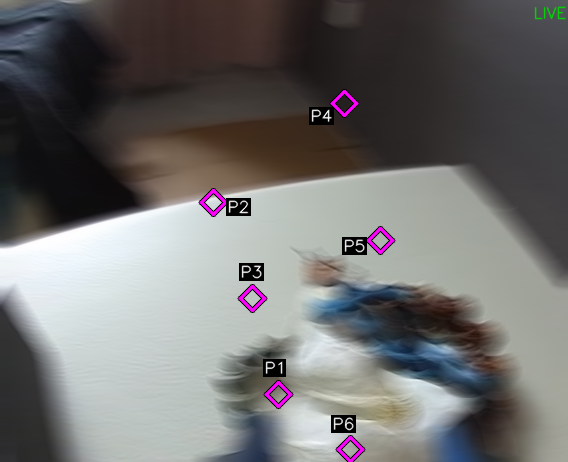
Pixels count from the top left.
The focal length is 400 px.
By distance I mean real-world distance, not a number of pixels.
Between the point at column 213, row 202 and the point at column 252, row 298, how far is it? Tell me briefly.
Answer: The distance is about 0.082 m.
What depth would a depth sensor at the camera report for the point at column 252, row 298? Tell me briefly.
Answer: Looks like 0.203 m.
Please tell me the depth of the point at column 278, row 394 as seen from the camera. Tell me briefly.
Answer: The depth is 0.165 m.
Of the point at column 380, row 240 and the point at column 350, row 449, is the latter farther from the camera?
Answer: no
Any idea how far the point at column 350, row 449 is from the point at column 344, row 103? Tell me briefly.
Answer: Roughly 1.217 m.
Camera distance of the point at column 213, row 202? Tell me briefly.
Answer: 0.258 m from the camera.
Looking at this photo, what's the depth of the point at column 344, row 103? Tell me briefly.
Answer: Depth: 1.217 m.
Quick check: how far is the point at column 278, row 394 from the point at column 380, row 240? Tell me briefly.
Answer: Roughly 0.116 m.
